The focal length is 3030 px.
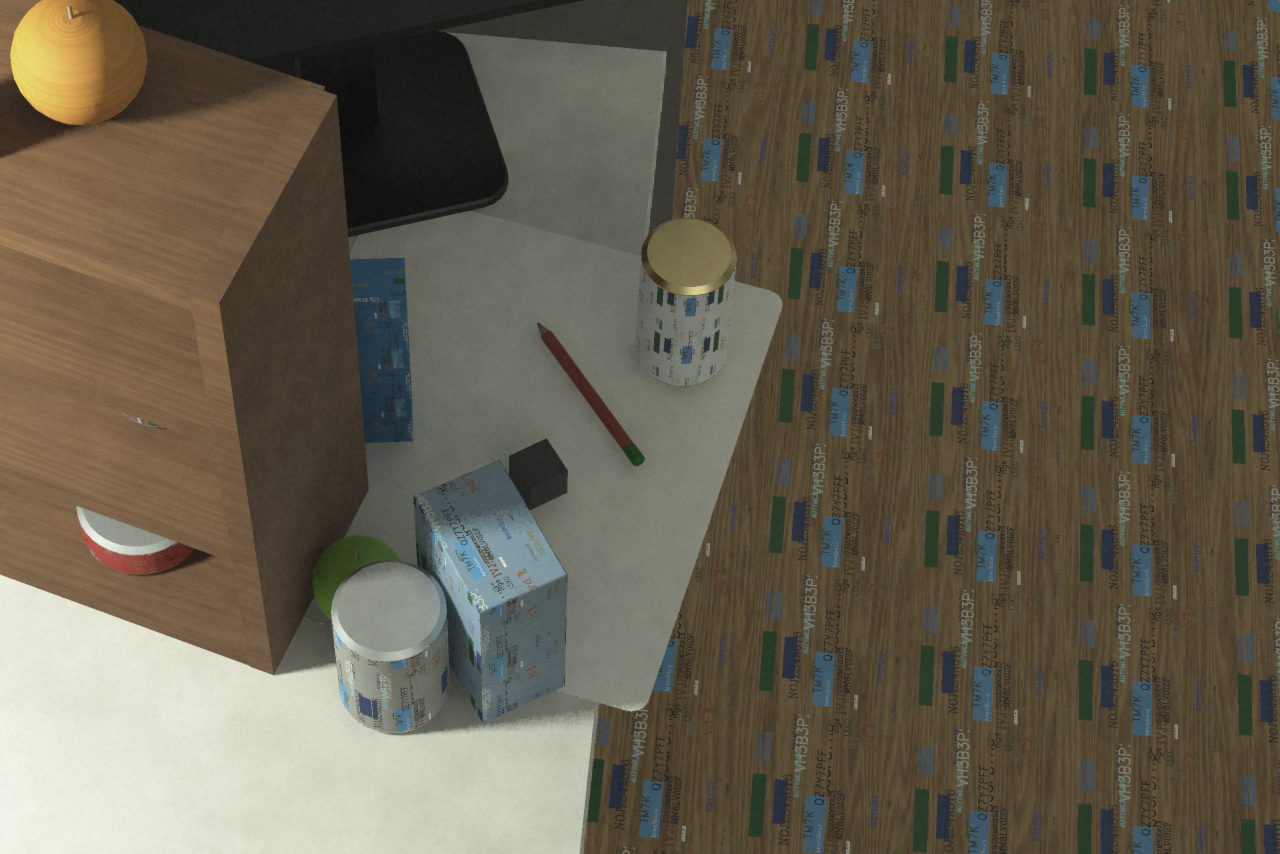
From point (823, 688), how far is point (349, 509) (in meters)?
1.12

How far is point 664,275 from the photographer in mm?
2072

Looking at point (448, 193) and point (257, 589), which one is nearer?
point (257, 589)

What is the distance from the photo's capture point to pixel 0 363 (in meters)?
1.82

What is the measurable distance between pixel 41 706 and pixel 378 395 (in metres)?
0.31

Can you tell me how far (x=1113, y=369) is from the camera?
3333mm

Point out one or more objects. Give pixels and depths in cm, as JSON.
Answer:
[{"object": "can", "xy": [391, 645], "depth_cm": 192.5}, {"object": "pencil", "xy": [591, 396], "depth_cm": 215.2}]

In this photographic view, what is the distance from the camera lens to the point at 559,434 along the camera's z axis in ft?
7.04

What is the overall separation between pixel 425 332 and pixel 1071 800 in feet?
3.73

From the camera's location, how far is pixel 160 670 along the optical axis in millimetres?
2034

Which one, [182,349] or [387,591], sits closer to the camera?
[182,349]

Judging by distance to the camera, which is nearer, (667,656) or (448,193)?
(448,193)

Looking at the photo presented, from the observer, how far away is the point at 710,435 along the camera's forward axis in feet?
7.05

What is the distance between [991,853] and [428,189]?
1101mm

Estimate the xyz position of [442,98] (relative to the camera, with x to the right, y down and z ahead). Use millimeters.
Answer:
(-150, -249, 2291)

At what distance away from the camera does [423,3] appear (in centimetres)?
216.1

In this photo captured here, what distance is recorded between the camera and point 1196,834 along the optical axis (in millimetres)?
3034

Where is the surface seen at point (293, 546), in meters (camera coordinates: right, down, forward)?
(-0.226, 0.078, 1.976)
